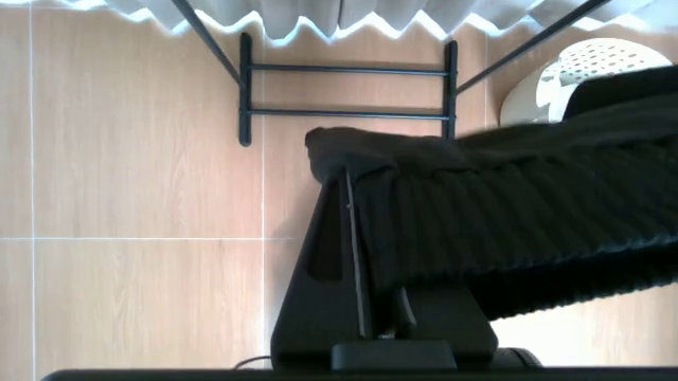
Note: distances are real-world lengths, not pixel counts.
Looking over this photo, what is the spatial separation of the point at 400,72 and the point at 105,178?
114.2cm

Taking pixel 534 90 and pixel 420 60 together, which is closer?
pixel 534 90

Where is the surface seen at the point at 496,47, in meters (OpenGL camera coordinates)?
(0.614, 0.539, -1.318)

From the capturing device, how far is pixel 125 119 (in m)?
1.253

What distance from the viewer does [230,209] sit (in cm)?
126.4

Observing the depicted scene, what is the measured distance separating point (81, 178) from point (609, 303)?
200.2cm

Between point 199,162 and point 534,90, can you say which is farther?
point 199,162

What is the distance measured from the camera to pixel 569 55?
3.532ft

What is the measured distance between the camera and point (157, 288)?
1.246 meters

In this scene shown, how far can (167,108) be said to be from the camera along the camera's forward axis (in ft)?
4.135

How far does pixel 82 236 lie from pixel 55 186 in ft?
0.659

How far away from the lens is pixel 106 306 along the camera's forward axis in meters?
1.235

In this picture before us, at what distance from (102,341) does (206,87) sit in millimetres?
987

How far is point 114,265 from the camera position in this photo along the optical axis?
1.240 m

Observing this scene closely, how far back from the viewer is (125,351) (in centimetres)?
123.6

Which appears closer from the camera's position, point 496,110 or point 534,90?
point 534,90

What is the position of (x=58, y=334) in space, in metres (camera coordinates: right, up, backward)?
(-0.979, -0.522, -1.226)

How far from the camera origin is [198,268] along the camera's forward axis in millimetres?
1255

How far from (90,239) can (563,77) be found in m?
1.802

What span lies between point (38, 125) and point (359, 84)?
3.810 feet

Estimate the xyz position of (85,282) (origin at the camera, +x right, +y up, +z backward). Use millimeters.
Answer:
(-891, -336, -1234)
